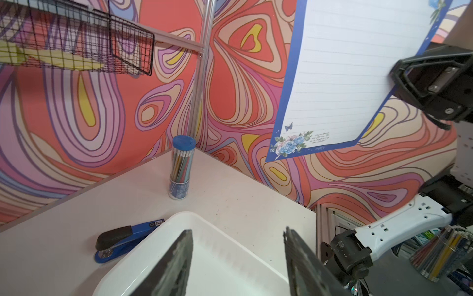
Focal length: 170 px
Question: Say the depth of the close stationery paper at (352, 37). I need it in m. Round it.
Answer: 0.16 m, roughly.

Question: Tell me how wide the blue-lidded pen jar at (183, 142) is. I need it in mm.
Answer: 57 mm, roughly.

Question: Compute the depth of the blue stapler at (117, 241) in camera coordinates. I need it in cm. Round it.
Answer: Somewhere near 37 cm.

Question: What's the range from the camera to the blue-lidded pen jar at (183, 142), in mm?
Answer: I'd estimate 501 mm.

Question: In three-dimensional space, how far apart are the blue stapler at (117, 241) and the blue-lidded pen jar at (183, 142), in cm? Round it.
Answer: About 27 cm.

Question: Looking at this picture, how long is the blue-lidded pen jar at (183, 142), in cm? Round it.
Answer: It measures roughly 21 cm.

